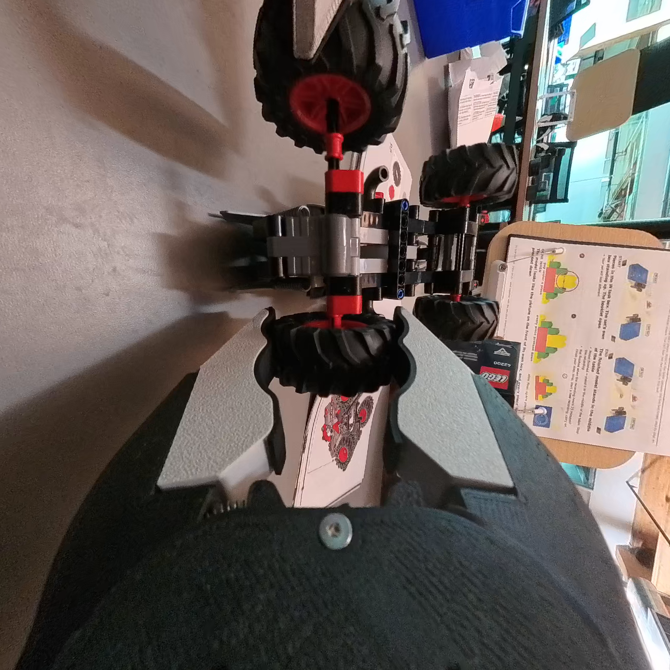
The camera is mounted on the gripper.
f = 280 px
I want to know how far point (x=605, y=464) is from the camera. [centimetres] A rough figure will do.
40 cm
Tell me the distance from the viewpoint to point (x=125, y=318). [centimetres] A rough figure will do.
12 cm
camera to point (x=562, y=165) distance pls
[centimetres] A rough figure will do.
198 cm
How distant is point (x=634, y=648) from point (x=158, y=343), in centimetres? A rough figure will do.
16 cm
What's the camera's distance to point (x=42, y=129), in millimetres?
94 mm
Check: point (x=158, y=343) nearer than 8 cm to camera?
No
